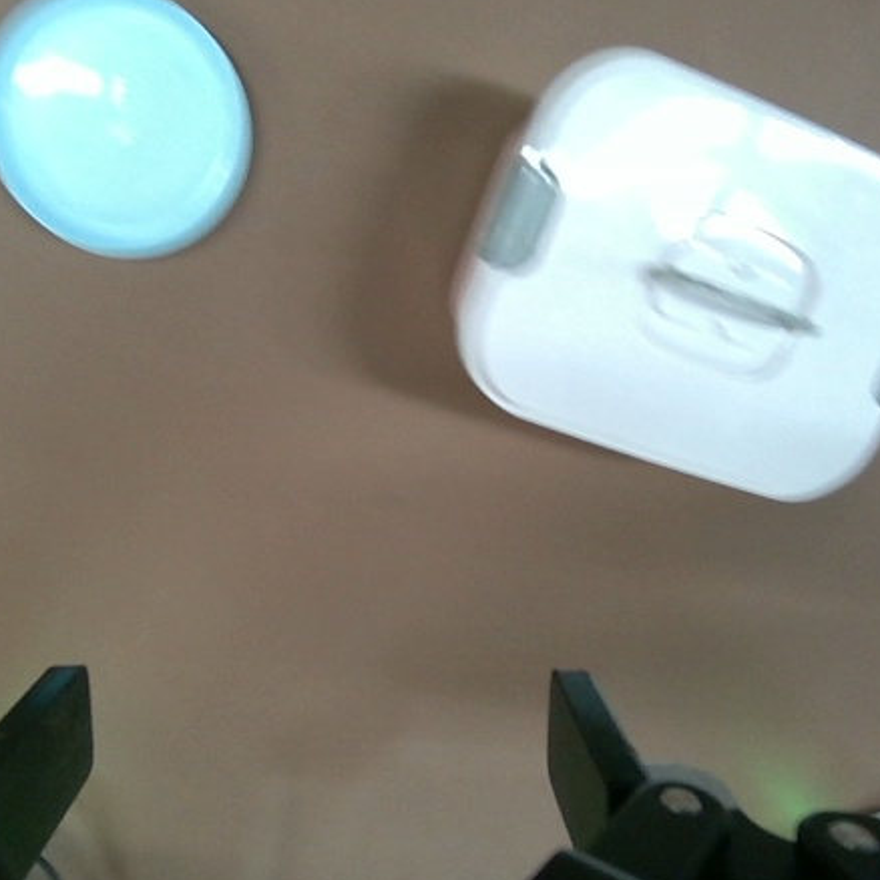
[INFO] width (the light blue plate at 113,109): 20.4 cm
